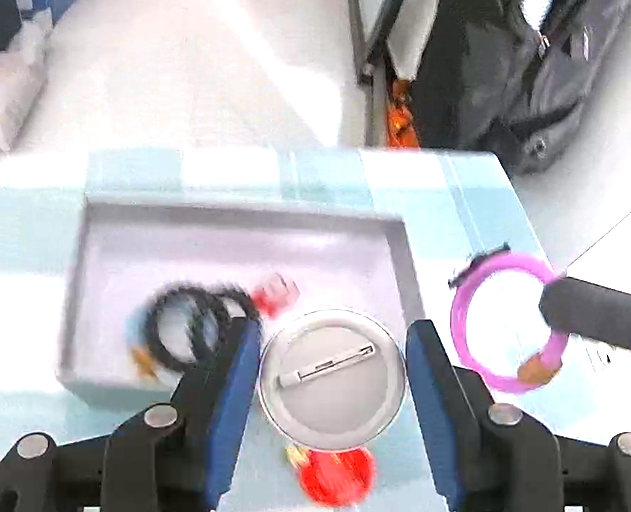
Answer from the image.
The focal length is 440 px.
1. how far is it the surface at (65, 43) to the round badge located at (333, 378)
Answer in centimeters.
The surface at (65, 43) and the round badge located at (333, 378) are 122.8 centimeters apart.
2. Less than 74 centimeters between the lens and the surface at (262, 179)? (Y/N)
Y.
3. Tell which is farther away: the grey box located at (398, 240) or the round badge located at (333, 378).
Of the grey box located at (398, 240) and the round badge located at (333, 378), the more distant from the viewpoint is the grey box.
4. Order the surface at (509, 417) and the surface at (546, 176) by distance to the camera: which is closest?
Between the surface at (509, 417) and the surface at (546, 176), the lens is nearest to the surface at (509, 417).
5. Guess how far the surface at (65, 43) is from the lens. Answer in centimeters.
In this image, the depth of the surface at (65, 43) is roughly 94.8 centimeters.
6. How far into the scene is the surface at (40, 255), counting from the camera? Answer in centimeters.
In this image, the depth of the surface at (40, 255) is roughly 24.3 centimeters.
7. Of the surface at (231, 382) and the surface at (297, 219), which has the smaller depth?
Of the surface at (297, 219) and the surface at (231, 382), the one nearer the lens is the surface at (231, 382).
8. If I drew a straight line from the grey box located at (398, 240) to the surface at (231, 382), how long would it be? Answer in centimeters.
The Euclidean distance from the grey box located at (398, 240) to the surface at (231, 382) measures 17.6 centimeters.
